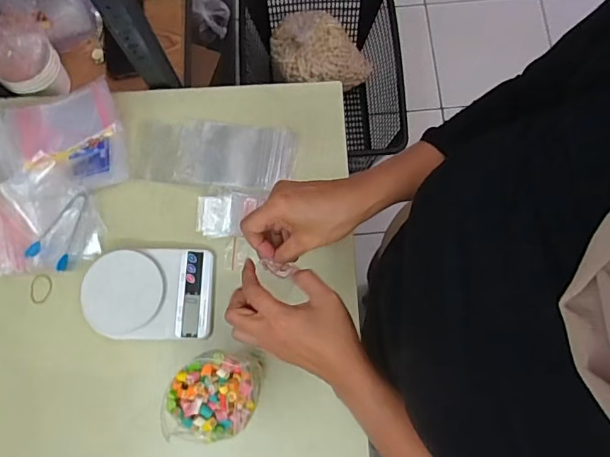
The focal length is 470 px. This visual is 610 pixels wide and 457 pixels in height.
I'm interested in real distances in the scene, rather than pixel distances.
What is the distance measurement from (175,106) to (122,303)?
32.4 cm

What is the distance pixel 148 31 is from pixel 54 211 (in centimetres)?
29.8

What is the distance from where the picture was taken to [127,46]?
0.66 meters

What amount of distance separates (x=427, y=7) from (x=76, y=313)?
5.127ft

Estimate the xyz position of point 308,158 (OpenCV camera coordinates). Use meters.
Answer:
(0.006, -0.111, 0.736)

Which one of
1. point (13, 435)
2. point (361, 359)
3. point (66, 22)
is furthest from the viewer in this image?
point (66, 22)

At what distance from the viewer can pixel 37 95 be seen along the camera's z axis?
77.4cm

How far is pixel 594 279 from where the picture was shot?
0.699ft

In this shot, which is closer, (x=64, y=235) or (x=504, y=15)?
(x=64, y=235)

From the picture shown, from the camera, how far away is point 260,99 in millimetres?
749

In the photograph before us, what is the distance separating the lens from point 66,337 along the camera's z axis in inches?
26.82

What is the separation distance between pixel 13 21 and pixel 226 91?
36.3 cm

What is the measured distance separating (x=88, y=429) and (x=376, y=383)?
1.537 ft

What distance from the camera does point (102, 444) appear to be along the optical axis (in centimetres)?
65.8

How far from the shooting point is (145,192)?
28.49 inches

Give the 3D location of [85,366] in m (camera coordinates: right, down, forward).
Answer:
(-0.318, 0.199, 0.677)

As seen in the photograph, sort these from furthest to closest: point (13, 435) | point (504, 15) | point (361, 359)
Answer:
point (504, 15) → point (13, 435) → point (361, 359)

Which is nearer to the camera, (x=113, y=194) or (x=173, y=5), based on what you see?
(x=113, y=194)

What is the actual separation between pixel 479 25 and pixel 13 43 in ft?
5.17

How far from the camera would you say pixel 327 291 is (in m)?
0.45

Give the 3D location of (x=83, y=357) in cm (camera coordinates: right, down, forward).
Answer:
(-32.1, 18.8, 67.9)

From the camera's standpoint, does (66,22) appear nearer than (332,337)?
No

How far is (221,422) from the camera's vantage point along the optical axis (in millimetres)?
511
